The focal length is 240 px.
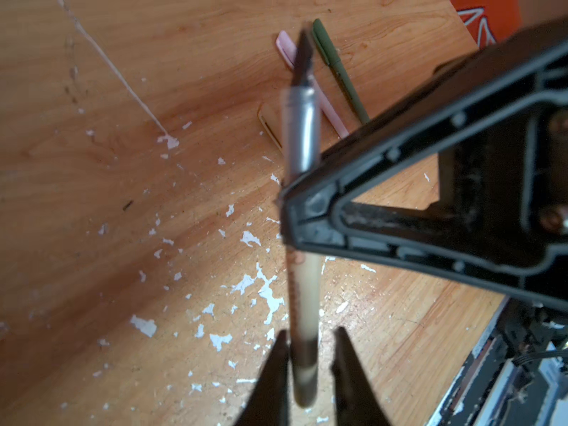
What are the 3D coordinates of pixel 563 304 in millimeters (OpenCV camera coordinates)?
(71, 22, 55)

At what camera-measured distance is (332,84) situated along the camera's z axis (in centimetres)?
28.7

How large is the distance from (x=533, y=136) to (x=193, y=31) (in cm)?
29.6

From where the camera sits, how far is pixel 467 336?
0.870 feet

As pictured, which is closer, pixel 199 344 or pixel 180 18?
pixel 199 344

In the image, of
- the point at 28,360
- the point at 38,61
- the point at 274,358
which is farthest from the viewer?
the point at 38,61

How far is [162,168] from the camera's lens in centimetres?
21.7

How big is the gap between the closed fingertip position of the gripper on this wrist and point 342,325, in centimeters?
15.2

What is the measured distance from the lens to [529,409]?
0.879ft

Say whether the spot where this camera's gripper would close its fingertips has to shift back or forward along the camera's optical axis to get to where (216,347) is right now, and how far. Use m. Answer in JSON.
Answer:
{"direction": "forward", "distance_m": 0.105}

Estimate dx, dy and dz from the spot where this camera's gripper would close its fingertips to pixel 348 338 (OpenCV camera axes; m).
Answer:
(0.015, -0.005, -0.008)

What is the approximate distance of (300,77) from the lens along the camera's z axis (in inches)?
2.45

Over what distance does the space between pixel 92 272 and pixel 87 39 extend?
18.8 centimetres

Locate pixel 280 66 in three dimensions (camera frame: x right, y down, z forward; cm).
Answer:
(-0.3, -15.7, 27.1)

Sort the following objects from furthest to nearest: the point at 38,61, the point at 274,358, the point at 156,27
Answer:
the point at 156,27 > the point at 38,61 > the point at 274,358

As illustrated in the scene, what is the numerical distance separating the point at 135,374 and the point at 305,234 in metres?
0.190

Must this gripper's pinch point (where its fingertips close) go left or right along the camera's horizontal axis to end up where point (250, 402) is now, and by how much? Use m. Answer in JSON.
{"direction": "left", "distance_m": 0.017}

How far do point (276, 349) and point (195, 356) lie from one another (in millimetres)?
143

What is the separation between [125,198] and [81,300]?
0.238 feet

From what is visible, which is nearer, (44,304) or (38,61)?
(44,304)

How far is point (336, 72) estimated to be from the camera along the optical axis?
0.286 meters

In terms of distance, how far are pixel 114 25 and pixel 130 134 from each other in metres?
0.102

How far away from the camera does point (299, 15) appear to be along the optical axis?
294mm

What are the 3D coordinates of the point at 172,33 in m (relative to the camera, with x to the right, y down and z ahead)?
(-0.109, -0.167, 0.244)

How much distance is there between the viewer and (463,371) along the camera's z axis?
0.846 feet

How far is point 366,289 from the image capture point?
9.60 inches
